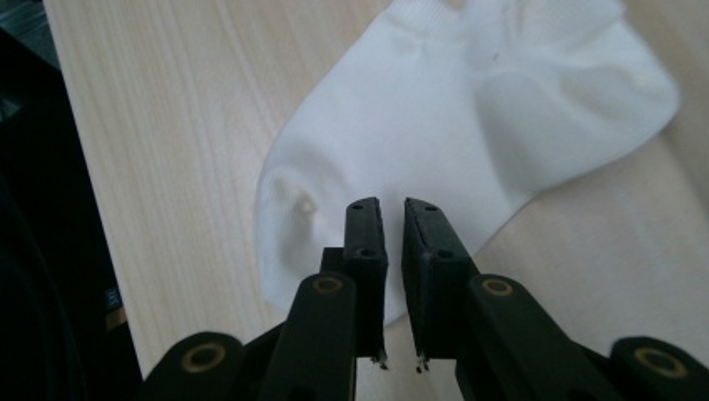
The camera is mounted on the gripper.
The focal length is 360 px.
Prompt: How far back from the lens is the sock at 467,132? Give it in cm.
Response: approximately 12.7 centimetres

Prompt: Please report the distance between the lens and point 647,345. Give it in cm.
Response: approximately 5.5 centimetres

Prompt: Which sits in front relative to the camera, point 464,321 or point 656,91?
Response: point 464,321

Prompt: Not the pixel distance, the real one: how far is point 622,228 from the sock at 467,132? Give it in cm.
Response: approximately 5.7 centimetres

